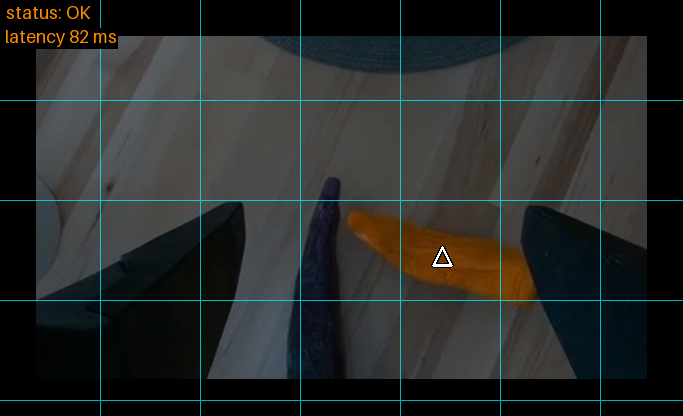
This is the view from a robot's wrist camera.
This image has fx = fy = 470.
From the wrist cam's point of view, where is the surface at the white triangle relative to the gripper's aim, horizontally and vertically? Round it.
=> right by 2 inches; down by 4 inches
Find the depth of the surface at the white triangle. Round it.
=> ~11 inches
